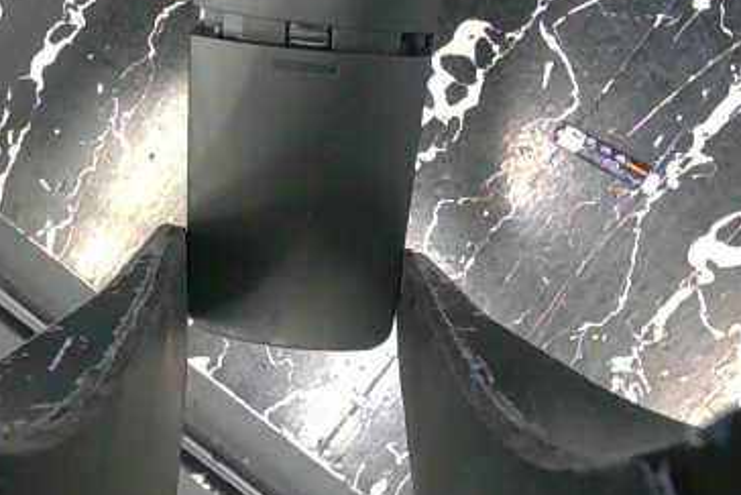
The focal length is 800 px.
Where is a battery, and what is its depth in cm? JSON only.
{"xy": [630, 172], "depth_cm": 32.0}
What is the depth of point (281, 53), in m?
0.124
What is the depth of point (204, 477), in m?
0.378
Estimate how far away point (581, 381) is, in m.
0.086
